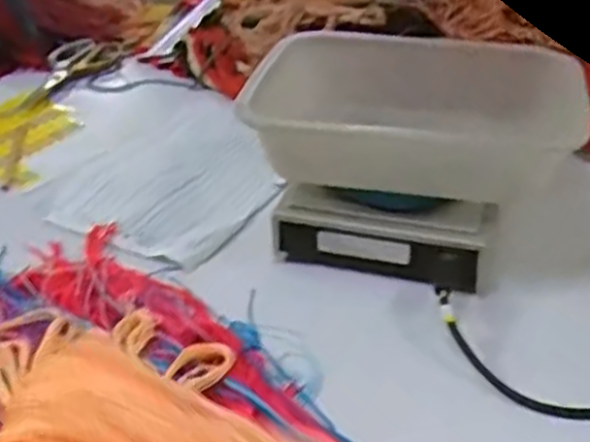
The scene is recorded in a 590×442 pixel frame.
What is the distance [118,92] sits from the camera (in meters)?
0.999

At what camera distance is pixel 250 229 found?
70.8 cm

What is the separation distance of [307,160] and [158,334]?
0.604 ft

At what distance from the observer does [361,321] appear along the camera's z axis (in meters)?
0.616

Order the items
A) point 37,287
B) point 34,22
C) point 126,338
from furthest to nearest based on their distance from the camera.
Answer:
point 34,22 → point 37,287 → point 126,338

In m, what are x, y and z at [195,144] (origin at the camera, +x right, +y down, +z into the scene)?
(-0.109, -0.084, 0.833)

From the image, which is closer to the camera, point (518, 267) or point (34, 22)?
point (518, 267)

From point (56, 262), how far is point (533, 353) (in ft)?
1.356

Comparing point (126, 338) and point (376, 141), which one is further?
point (376, 141)

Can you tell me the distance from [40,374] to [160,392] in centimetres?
8.4

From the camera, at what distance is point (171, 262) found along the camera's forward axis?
671 mm

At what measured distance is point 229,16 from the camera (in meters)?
0.996

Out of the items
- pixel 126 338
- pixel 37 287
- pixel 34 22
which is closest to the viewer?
pixel 126 338

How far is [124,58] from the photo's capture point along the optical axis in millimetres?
1067

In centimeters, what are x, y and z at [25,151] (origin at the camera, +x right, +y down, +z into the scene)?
(-30.7, -7.9, 86.5)

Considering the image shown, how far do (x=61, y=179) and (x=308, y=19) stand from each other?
349 mm

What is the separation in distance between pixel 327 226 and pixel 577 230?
24.4 cm

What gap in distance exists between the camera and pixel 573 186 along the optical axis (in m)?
0.760

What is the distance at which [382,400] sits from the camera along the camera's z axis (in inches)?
24.27

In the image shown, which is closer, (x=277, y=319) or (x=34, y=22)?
(x=277, y=319)

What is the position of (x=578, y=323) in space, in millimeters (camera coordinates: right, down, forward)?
(229, 83, 605)

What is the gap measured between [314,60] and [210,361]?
0.325 meters

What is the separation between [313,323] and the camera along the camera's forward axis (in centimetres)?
62.2
